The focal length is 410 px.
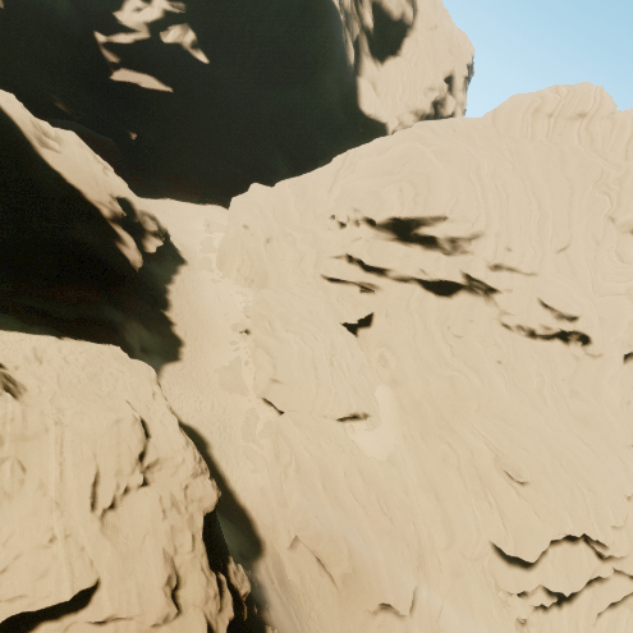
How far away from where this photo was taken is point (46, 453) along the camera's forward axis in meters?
14.7

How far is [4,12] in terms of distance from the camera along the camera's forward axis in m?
44.5

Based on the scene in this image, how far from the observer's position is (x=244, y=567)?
21781 mm

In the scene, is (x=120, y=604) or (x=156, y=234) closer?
(x=120, y=604)

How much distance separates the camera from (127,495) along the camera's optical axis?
15.9 m

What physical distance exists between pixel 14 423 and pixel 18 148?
21846 mm

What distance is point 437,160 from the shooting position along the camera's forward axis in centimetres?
3512

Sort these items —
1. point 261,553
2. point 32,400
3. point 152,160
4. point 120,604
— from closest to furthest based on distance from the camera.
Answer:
point 120,604 < point 32,400 < point 261,553 < point 152,160

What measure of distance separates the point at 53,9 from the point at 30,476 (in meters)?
53.6

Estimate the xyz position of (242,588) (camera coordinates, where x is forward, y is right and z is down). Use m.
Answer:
(19.29, -3.52, 13.12)

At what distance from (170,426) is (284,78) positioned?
205 feet

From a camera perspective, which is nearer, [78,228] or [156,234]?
[78,228]

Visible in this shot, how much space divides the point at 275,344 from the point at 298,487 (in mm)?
10774

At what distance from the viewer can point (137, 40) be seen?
54066 mm

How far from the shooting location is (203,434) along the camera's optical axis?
2742 centimetres

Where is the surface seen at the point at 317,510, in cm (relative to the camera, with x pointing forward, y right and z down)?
(2551, 14, 1243)

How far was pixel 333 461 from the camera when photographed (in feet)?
89.5

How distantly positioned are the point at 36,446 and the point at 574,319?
3669 cm

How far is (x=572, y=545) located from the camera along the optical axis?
90.2 ft

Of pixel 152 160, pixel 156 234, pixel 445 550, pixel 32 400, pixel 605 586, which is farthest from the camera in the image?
pixel 152 160

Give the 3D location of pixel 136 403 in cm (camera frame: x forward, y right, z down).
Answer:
(1908, -814, 401)

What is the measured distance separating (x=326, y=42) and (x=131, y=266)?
5491cm

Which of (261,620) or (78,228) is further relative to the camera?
(78,228)
